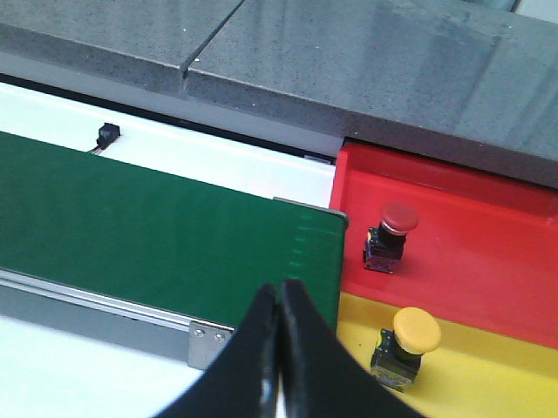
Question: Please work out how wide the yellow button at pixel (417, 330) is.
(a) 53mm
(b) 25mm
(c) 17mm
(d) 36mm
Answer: (d) 36mm

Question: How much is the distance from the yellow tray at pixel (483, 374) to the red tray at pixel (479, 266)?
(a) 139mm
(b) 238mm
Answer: (a) 139mm

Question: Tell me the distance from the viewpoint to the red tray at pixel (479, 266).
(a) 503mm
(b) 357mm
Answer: (a) 503mm

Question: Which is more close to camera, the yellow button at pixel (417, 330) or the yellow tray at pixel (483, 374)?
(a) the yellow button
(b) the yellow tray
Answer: (a) the yellow button

